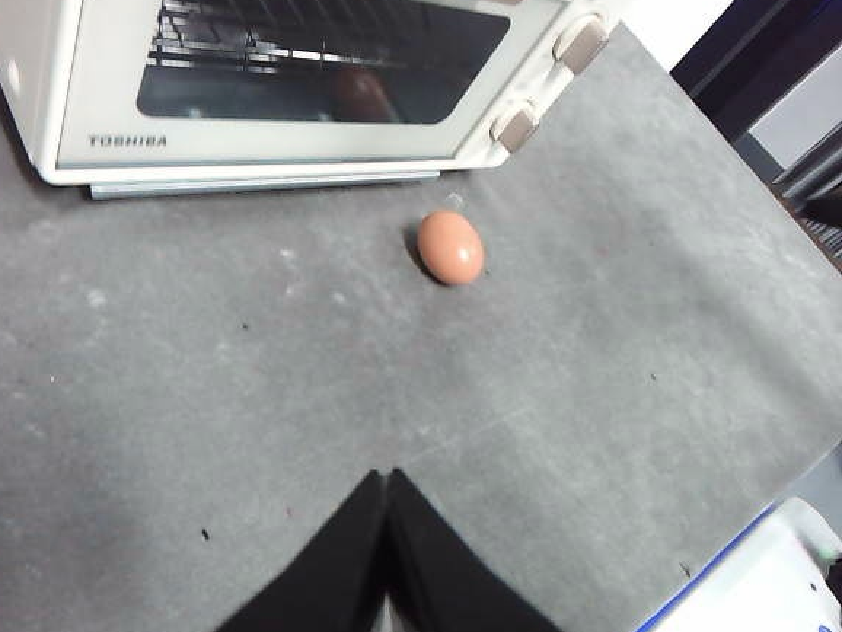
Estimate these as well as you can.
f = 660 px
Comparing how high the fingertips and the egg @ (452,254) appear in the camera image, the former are lower.
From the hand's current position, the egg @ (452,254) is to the right.
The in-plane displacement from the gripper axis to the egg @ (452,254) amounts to 1.8 in right and 1.8 in down.
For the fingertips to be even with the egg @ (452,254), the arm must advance 14.2 in.
